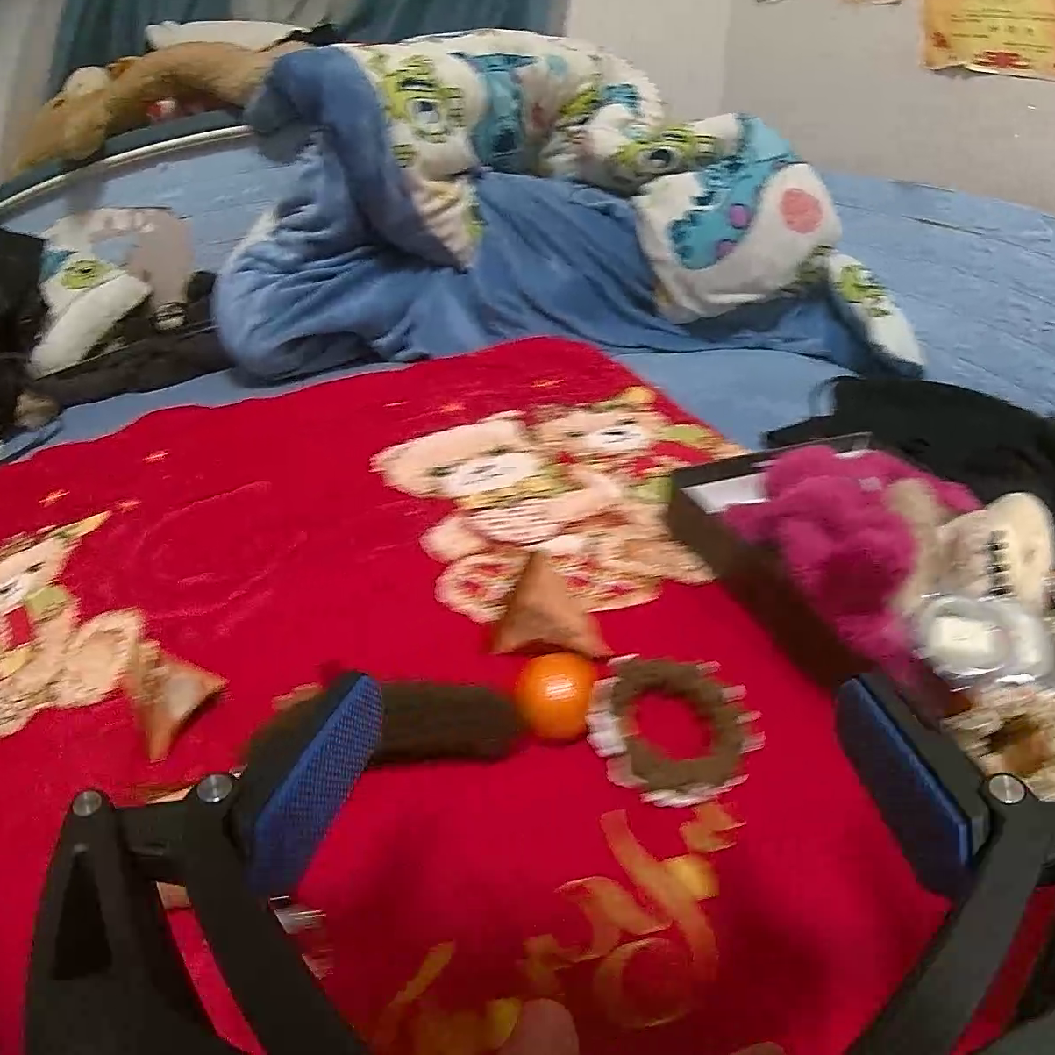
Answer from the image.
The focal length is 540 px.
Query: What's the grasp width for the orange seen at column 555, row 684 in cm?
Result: 3.1 cm
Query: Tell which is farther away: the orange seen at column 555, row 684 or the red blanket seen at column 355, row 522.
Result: the red blanket
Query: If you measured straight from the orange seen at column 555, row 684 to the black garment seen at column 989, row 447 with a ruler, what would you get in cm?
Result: 40.6 cm
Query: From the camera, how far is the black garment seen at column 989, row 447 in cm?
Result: 37.4 cm
